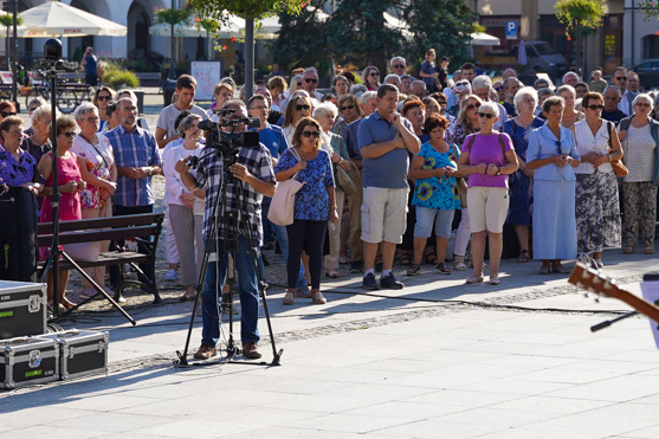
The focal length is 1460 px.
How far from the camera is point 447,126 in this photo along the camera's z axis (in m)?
15.1

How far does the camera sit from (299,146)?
12.9 metres

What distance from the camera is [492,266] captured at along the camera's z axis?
14.6 meters

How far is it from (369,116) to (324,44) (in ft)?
93.8

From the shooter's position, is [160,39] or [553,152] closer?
[553,152]

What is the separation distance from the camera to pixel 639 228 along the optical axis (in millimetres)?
17305

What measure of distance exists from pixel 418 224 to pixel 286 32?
94.6 feet

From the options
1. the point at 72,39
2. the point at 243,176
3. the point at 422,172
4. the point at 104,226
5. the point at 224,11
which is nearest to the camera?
the point at 243,176

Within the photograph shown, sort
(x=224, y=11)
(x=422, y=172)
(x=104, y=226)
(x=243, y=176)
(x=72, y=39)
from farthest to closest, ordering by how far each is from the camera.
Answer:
(x=72, y=39) > (x=224, y=11) > (x=422, y=172) > (x=104, y=226) > (x=243, y=176)

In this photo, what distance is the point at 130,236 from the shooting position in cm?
1264

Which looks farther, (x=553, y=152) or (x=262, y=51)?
(x=262, y=51)

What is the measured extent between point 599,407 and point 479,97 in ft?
25.5

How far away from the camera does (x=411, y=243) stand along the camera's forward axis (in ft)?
51.8

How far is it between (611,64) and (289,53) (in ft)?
90.7

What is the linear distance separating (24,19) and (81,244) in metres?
28.8

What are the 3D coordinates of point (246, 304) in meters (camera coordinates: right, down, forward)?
(-0.61, 0.62, 10.67)

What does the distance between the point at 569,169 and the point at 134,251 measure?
4572 mm

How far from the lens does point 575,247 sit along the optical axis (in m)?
15.5

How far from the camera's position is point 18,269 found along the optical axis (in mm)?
11508

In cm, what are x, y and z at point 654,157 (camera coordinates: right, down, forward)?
(375, -71, 1696)

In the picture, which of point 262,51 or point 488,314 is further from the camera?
point 262,51

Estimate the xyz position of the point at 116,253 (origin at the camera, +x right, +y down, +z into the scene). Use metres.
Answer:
(-1.86, 0.30, 12.70)

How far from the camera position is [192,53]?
60.8 metres
